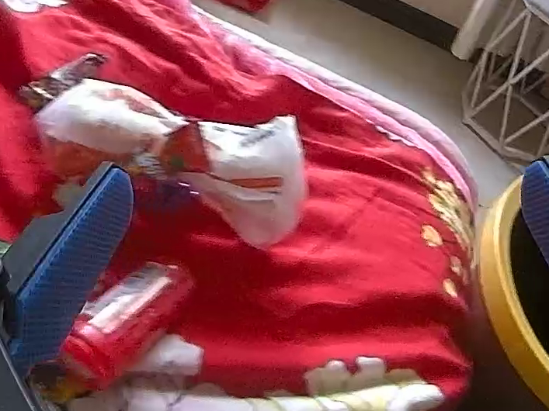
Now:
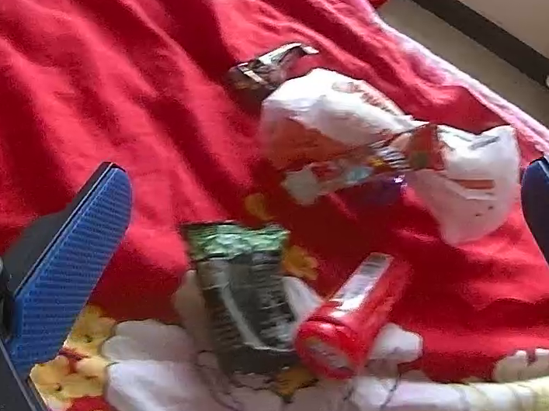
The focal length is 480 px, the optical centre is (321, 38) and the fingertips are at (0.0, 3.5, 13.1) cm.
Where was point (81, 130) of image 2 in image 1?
out of view
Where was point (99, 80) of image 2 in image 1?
out of view
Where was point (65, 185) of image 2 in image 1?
out of view
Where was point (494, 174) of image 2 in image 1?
[280, 170]
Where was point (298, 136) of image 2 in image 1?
[72, 148]
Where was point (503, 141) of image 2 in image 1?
[279, 134]
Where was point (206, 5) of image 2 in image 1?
[14, 28]
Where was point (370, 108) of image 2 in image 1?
[130, 113]
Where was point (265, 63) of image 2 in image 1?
[55, 78]
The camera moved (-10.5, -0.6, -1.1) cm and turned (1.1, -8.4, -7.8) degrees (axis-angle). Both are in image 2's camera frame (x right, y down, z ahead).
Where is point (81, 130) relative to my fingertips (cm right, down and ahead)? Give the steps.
Same point in image 1: out of view, so can't triangulate
Estimated depth ≈ 25.1 cm
Right of the camera ≈ -14.0 cm
Down from the camera ≈ 5.4 cm
Offset = (right, down, depth) − fingertips = (-14.0, 5.4, 25.1) − (0.0, 3.5, 13.1) = (-14.0, 1.9, 12.0) cm
Between the fingers? no
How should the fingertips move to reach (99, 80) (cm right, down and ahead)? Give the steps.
Same point in image 1: out of view, so can't triangulate
Estimated depth ≈ 28.9 cm
Right of the camera ≈ -14.5 cm
Down from the camera ≈ 2.7 cm
Offset = (right, down, depth) − fingertips = (-14.5, 2.7, 28.9) − (0.0, 3.5, 13.1) = (-14.5, -0.8, 15.8) cm
Between the fingers? no
